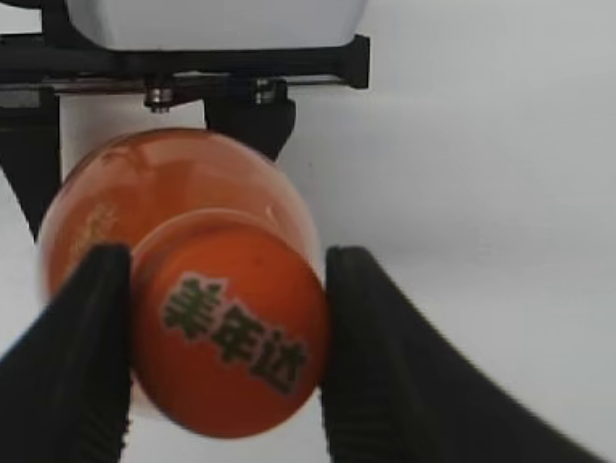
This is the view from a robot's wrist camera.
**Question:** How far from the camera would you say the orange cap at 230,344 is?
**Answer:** The orange cap at 230,344 lies at roughly 10.9 centimeters from the camera.

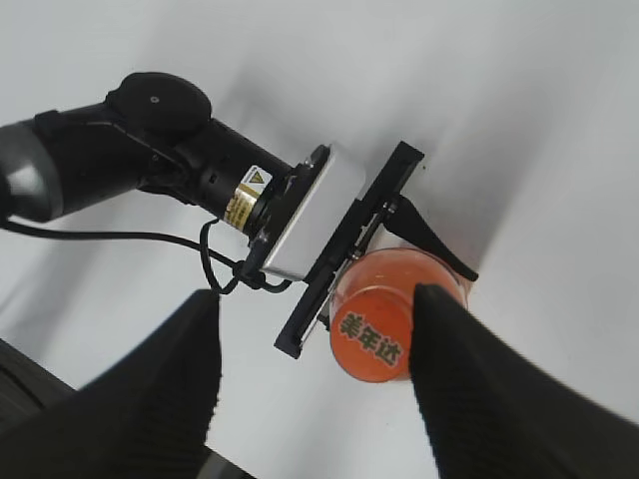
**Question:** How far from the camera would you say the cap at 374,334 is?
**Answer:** The cap at 374,334 lies at roughly 19.8 centimeters from the camera.

